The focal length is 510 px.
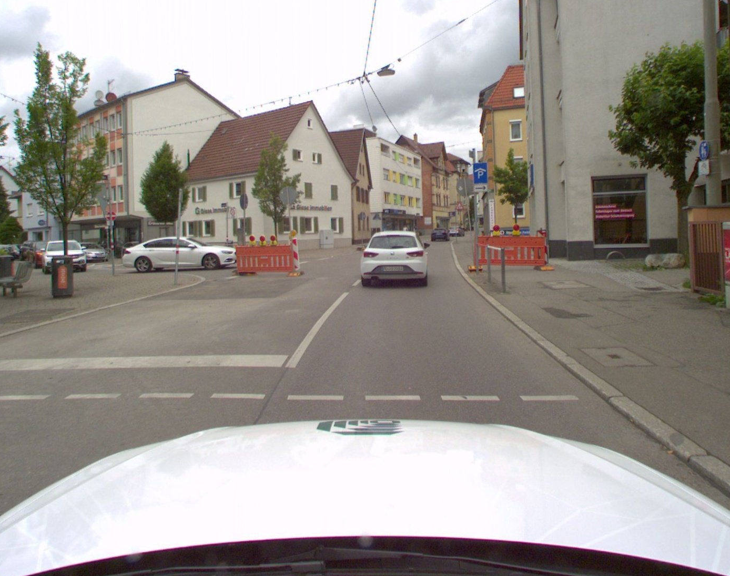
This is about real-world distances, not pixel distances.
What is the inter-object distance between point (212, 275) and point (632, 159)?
15.8 metres

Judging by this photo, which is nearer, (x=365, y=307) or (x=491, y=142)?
(x=365, y=307)

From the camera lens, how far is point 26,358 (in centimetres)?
638

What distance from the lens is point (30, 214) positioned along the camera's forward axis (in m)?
51.5

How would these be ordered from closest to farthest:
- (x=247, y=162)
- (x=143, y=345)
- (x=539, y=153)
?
(x=143, y=345) → (x=539, y=153) → (x=247, y=162)

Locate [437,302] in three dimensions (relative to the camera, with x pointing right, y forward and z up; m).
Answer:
(1.45, 10.41, -0.26)

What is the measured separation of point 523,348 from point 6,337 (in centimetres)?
766

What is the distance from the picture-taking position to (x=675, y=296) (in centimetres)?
991

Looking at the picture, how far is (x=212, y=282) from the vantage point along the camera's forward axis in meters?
15.7

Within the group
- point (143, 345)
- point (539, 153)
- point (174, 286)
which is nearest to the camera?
point (143, 345)

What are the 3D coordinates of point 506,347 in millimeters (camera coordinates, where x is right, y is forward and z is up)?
(1744, 6530, -706)

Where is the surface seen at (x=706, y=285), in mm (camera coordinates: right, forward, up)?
(6610, 10150, 95)

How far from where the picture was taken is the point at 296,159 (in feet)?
116

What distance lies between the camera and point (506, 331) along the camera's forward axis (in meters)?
7.57

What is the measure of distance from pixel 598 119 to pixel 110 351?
58.8 feet

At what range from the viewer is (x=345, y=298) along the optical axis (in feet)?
36.2

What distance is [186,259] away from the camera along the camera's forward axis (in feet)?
68.6

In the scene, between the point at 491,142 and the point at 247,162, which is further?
the point at 491,142

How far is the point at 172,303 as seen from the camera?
11.2 metres

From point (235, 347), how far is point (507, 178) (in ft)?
103

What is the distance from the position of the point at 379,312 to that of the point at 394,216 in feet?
187

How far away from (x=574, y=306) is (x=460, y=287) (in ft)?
12.7

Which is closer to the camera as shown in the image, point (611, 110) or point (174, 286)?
point (174, 286)
